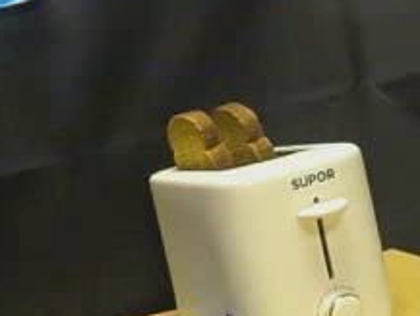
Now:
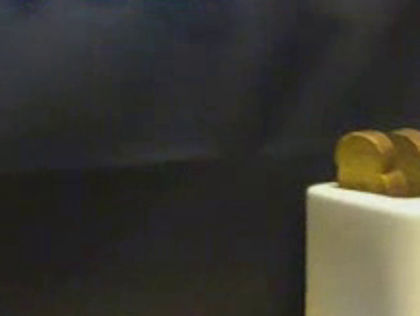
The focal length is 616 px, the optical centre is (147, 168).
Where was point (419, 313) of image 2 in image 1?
[257, 278]
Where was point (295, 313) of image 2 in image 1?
[166, 298]
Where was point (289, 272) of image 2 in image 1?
[152, 260]
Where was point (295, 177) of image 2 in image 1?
[139, 168]
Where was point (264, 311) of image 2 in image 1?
[136, 301]
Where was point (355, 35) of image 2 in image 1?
[181, 23]
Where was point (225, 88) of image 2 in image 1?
[54, 94]
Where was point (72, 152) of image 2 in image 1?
out of view
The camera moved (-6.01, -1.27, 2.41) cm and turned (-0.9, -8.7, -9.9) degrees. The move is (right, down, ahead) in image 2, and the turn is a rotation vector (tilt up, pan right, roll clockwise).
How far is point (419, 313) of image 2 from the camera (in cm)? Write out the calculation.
Same point in image 1: (257, 278)
Lens distortion: too large to triangulate
Estimated depth ≈ 37.3 cm
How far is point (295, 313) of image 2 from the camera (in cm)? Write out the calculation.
Same point in image 1: (166, 298)
Lens distortion: too large to triangulate
Estimated depth ≈ 62.2 cm
